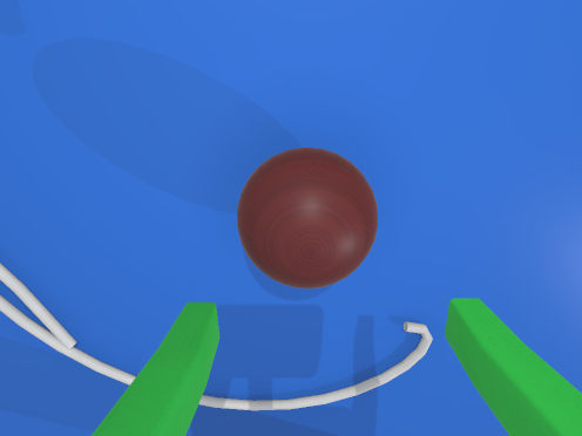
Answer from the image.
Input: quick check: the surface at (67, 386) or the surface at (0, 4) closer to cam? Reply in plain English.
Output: In this photo, of the surface at (67, 386) and the surface at (0, 4), the one closer to the camera is the surface at (0, 4).
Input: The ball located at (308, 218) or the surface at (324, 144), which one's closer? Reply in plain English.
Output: Of the surface at (324, 144) and the ball located at (308, 218), the shallower in depth is the ball located at (308, 218).
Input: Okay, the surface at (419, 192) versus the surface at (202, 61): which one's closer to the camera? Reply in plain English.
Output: Comparing the surface at (419, 192) with the surface at (202, 61), the nearer to the camera is the surface at (202, 61).
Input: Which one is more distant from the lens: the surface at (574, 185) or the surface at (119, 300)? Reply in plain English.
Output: Of the surface at (574, 185) and the surface at (119, 300), the one farther from the camera is the surface at (119, 300).
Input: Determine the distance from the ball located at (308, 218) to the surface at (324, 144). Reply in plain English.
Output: From the ball located at (308, 218) to the surface at (324, 144) it is 62 mm.
